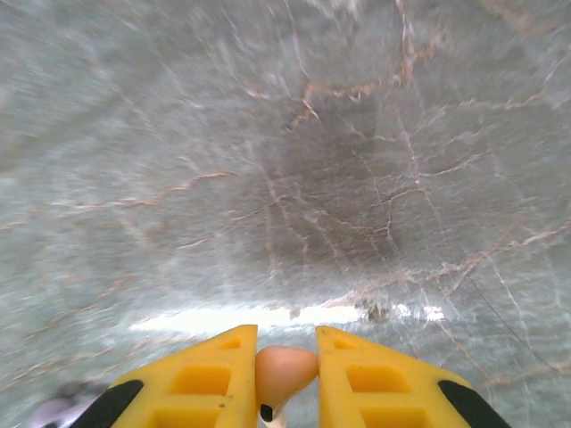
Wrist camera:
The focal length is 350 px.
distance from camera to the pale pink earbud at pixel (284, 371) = 0.087 m.
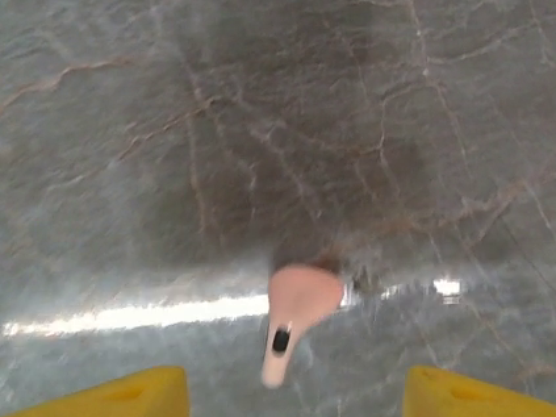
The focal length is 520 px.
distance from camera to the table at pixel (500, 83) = 0.103 m.
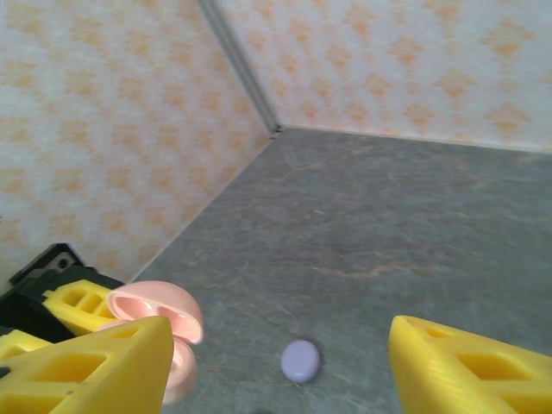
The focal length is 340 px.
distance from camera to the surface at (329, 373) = 0.400 m.
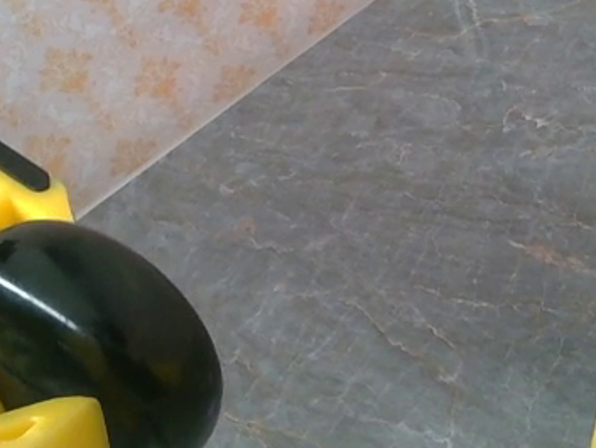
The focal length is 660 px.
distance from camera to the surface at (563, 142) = 0.465 m.
